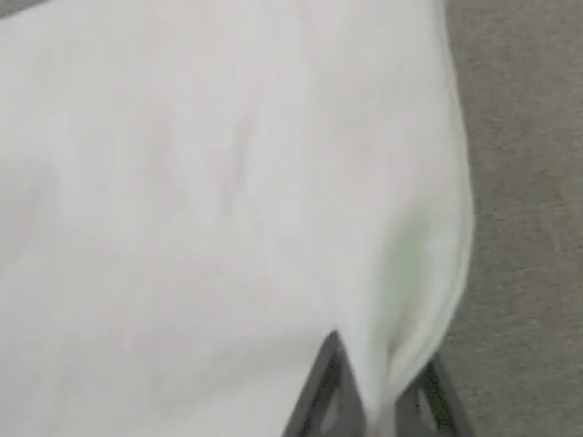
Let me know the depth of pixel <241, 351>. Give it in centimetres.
~14.2 cm
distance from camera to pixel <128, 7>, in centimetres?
~18.7 cm
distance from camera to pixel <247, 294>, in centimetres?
~14.7 cm
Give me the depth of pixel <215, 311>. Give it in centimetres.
~14.7 cm
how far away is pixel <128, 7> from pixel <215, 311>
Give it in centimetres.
~9.1 cm
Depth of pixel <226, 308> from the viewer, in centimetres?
~14.7 cm
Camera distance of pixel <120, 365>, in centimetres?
~14.7 cm
